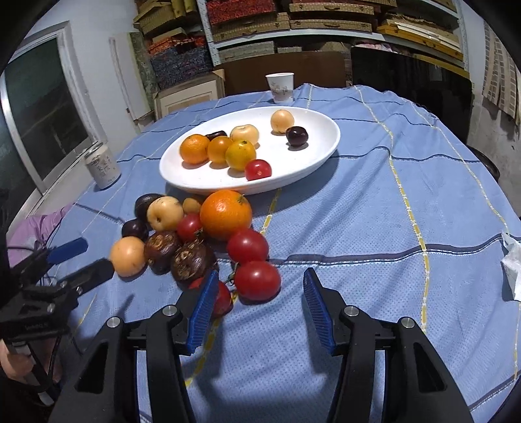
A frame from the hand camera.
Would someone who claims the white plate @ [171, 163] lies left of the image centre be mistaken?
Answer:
no
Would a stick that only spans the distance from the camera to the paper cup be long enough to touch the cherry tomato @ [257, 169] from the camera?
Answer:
yes
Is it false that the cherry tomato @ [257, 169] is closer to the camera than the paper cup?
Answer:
no
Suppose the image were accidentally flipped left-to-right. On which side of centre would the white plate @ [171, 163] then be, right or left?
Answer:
right
